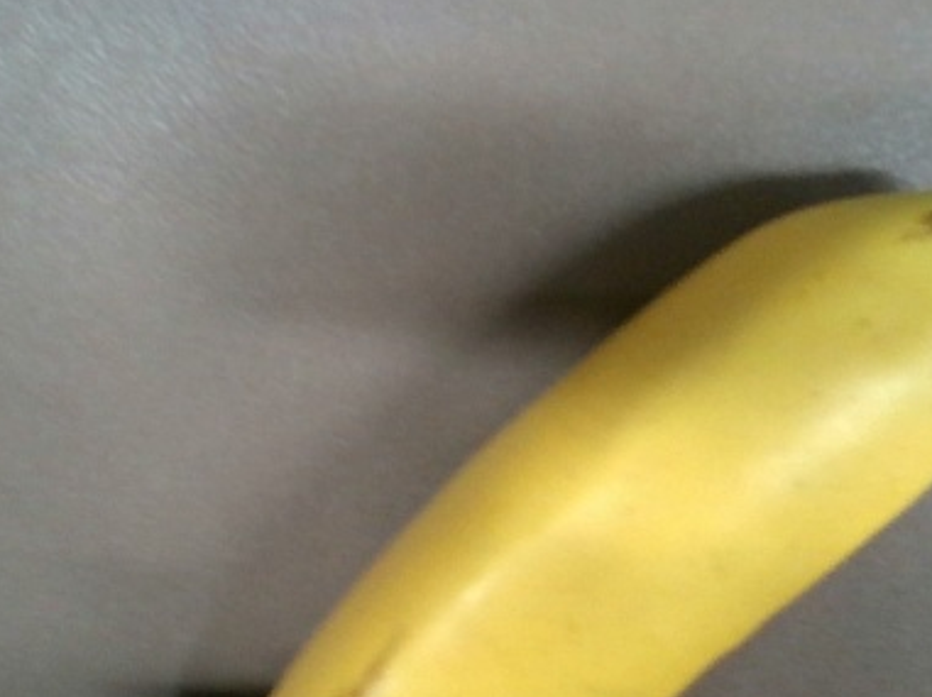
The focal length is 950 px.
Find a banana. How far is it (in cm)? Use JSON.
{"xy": [779, 404], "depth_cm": 10.4}
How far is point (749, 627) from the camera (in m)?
0.111
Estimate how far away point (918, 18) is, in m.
0.123
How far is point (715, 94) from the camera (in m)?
0.126
